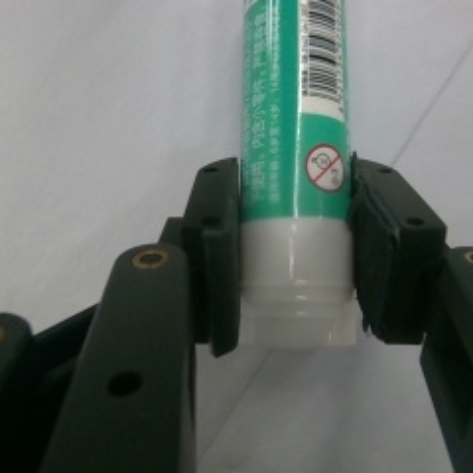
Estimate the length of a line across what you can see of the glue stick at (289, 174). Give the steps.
Real span ~ 2.3 cm
Opposite edges: (243, 174), (349, 174)
Span in the image = 349 - 243 = 106 px
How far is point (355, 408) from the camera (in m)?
0.112
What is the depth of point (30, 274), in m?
0.112
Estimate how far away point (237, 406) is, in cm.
11.1
